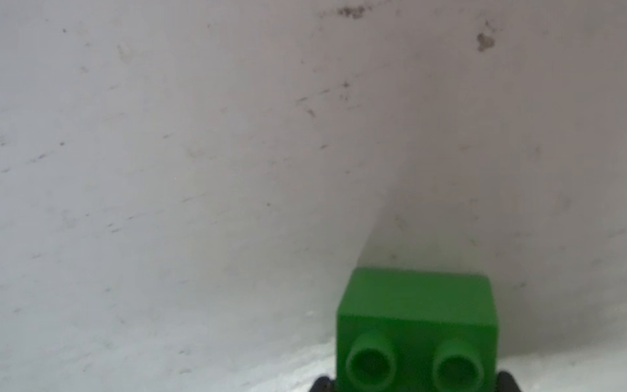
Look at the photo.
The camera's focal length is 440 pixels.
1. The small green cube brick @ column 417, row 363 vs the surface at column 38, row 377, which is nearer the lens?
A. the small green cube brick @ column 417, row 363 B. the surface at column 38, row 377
A
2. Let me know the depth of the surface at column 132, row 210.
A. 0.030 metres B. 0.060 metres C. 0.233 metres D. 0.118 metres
D
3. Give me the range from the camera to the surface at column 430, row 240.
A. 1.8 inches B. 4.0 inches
B
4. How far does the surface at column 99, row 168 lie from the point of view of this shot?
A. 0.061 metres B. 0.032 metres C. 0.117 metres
C
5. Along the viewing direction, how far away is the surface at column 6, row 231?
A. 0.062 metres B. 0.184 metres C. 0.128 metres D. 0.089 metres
C
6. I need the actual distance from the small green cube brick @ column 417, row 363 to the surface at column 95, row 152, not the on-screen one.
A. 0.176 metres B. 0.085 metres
B
